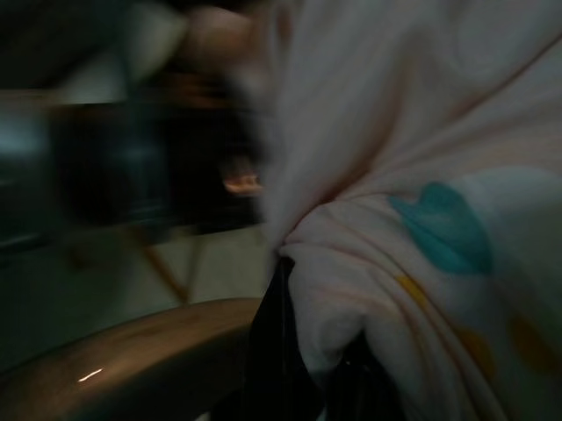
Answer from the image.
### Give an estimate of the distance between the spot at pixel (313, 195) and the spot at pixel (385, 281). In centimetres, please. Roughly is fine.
~3 cm

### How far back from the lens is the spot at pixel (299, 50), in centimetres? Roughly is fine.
~10 cm

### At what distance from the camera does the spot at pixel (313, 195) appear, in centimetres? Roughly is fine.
~9 cm

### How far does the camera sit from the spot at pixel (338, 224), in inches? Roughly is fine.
~3 in

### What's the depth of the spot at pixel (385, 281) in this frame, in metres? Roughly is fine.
~0.07 m

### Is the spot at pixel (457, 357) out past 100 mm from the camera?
no

